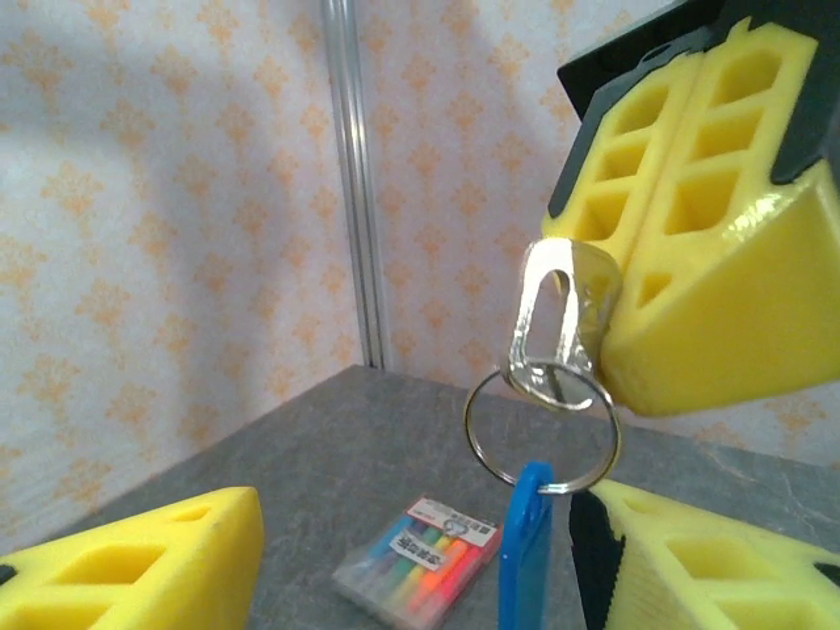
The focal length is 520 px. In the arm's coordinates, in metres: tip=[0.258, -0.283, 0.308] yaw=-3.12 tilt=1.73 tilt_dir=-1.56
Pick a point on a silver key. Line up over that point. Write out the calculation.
Silver key: at (565, 328)
Going straight down, the gripper lands: below the image
Offset right in the image: about 0.024 m
Offset up in the image: about -0.008 m (measured parallel to the ground, though from here the point appears above the landing spot)
Image right, in the arm's axes = (cos(yaw), sin(yaw)) = (cos(-3.12), sin(-3.12)) = (-1.000, -0.022)
Image up, in the arm's axes = (-sin(yaw), cos(yaw)) = (0.022, -1.000)
Move = offset right * image right + offset up * image up = 0.024 * (-1.000, -0.022) + (-0.008) * (0.022, -1.000) = (-0.024, 0.007) m
New position = tip + move = (0.258, -0.283) + (-0.024, 0.007) = (0.234, -0.276) m
Length of the move = sqrt((-0.024)^2 + 0.007^2) = 0.025 m
Already lined up (within 0.02 m)? 0.025 >= 0.02, so no
